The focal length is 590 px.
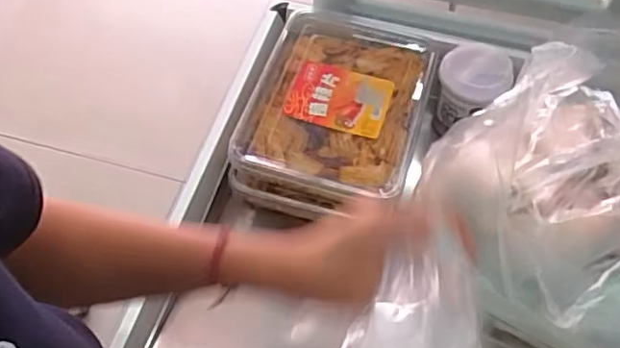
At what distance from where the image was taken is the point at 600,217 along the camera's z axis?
0.51 metres

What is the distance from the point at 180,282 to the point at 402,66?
490mm

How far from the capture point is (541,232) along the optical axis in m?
0.54

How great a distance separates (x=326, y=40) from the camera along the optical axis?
0.82 meters

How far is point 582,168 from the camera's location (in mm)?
561

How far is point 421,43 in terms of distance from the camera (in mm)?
798

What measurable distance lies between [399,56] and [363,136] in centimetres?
14.1

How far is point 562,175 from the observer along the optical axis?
1.829 ft

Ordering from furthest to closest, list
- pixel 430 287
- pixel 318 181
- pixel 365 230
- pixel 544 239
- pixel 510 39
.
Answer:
pixel 510 39 → pixel 318 181 → pixel 544 239 → pixel 365 230 → pixel 430 287

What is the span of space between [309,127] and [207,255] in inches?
14.09

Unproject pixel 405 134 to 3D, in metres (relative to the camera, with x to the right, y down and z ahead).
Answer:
(0.118, -0.049, 0.736)

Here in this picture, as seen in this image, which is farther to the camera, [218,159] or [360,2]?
[360,2]

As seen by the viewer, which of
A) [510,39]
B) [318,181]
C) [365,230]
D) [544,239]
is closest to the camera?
[365,230]

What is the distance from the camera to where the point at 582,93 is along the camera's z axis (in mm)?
645

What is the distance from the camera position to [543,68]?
0.39 meters

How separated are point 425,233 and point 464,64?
462mm

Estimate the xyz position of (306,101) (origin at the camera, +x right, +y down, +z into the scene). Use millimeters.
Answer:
(-5, -91, 747)

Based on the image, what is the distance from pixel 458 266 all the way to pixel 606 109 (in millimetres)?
355

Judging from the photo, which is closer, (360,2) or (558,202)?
(558,202)

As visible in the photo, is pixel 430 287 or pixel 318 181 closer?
pixel 430 287

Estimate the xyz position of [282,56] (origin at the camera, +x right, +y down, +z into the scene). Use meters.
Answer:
(-0.038, -0.161, 0.813)

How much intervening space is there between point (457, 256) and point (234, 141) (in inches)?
15.43

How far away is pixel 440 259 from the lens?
36.6cm
